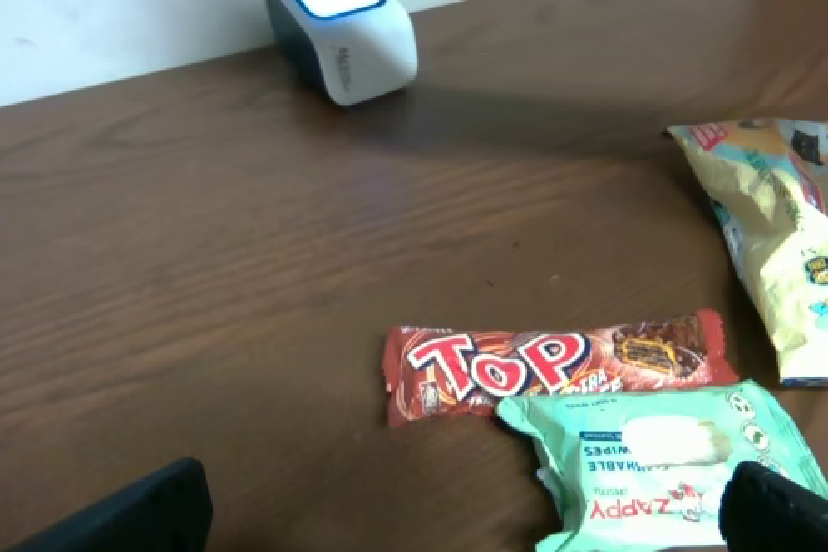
How far must the end effector travel sideways and vertically to aim directly at the white barcode scanner at (346,39)? Measure in mm. Left by 89 millimeters; up by 71 millimeters
Test item: indicate whether the green wipes pack at (642,451) is located left or right of the gripper. Right
Work out how far left or right the red Top chocolate bar at (453,371) is from the claw. Measure in mm. Left by 4 millimeters
Quick check: fingertips to the white barcode scanner at (346,39), along the approach axis, how far? Measure in mm. 387 millimeters
